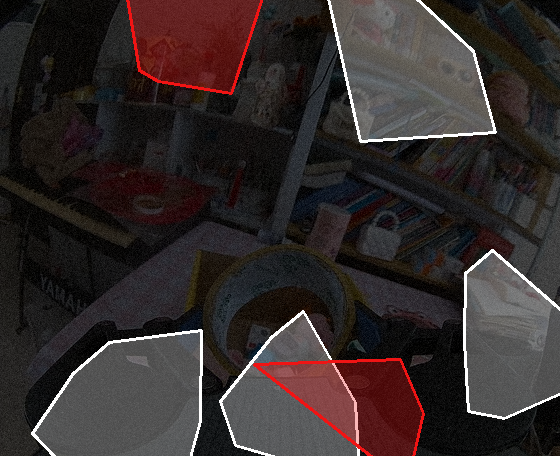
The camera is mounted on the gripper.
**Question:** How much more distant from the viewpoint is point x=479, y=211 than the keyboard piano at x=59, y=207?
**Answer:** 227 millimetres

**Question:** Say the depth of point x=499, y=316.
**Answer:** 518 millimetres

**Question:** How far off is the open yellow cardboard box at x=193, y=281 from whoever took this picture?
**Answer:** 284 millimetres

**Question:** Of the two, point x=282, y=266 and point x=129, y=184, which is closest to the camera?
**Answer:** point x=282, y=266

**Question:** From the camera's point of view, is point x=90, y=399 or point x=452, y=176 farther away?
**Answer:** point x=452, y=176

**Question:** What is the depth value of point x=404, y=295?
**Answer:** 661 millimetres

